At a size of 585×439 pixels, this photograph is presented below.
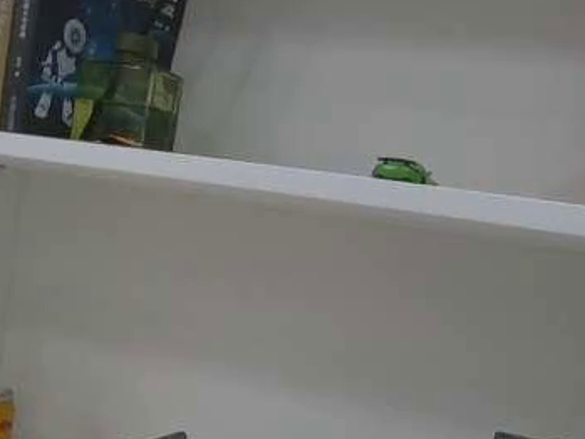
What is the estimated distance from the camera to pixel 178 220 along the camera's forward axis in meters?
0.74

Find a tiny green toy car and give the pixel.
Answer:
(403,173)

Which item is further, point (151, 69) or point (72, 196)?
point (72, 196)

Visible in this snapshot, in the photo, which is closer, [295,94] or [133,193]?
[295,94]

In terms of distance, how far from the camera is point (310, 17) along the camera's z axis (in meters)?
0.70

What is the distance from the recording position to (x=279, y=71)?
712mm

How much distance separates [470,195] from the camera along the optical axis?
15.82 inches

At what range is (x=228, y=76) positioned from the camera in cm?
73.2

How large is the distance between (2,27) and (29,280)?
0.32m

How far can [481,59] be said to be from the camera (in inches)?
25.21

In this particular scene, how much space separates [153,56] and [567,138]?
15.42 inches

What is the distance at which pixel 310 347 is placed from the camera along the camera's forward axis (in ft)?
2.22

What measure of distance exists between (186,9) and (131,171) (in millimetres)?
333

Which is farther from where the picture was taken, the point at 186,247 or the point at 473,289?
the point at 186,247

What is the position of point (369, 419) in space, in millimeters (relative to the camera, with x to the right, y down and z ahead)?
(78, 203, 649)

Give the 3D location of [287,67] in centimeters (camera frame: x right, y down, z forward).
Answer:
(-0.5, -15.6, 70.9)

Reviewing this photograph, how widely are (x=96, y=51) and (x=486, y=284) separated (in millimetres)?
435

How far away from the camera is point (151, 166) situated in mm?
483
